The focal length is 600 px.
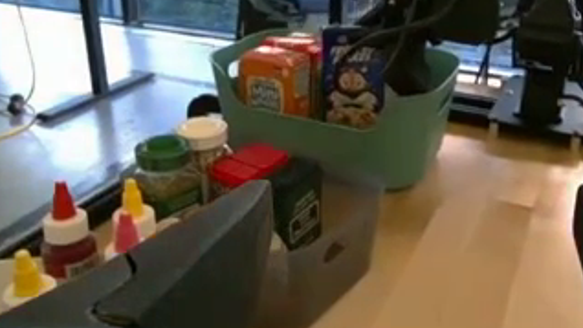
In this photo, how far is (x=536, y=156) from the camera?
71.7 centimetres

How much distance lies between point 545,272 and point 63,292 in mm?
519

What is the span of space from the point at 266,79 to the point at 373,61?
0.401 ft

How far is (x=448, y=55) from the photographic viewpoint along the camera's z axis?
0.697 m

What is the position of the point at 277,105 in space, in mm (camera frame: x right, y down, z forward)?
(-14, -67, 679)

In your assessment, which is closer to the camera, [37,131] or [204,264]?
[204,264]

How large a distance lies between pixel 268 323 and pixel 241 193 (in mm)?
376

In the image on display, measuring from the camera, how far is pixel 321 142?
64.8 cm

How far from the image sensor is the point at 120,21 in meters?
4.513

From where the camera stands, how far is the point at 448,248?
1.818 ft

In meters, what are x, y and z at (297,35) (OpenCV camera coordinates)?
(0.009, -0.165, 0.754)

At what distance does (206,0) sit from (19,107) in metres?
1.494

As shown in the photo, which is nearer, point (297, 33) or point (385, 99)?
point (385, 99)

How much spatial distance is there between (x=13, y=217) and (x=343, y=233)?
2007 millimetres

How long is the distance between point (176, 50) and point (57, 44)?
78.3cm

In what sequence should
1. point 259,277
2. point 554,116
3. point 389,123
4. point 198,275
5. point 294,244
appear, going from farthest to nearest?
point 554,116, point 389,123, point 294,244, point 259,277, point 198,275

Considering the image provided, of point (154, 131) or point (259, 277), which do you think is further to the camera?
point (154, 131)

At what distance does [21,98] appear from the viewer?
318.9 cm

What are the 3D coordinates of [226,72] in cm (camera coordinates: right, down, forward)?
(-7.5, -10.9, 71.0)

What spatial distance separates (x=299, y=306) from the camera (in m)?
0.452

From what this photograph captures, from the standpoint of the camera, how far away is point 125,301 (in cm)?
6.8

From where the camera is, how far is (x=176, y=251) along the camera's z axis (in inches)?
3.13

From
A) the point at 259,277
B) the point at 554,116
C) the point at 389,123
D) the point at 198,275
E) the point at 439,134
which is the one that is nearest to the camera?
the point at 198,275
